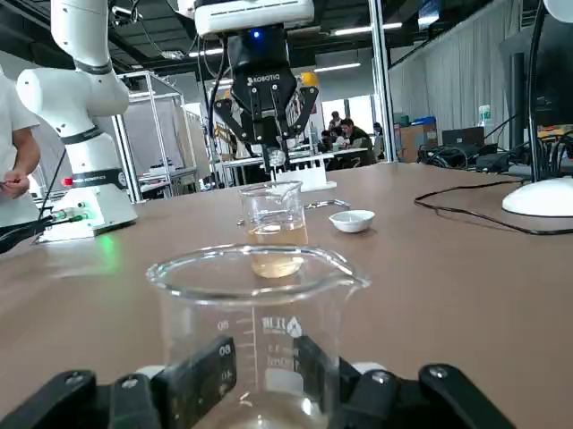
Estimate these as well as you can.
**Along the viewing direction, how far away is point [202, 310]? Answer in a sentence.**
It's roughly 4.6 inches from the lens.

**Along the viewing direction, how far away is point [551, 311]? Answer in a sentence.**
It's roughly 9.8 inches from the lens.

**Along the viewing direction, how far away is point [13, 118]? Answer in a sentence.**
It's roughly 52.2 inches from the lens.

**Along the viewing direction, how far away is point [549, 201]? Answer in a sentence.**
It's roughly 18.5 inches from the lens.

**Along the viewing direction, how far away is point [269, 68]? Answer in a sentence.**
It's roughly 15.4 inches from the lens.

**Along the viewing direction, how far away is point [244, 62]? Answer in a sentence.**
It's roughly 15.1 inches from the lens.

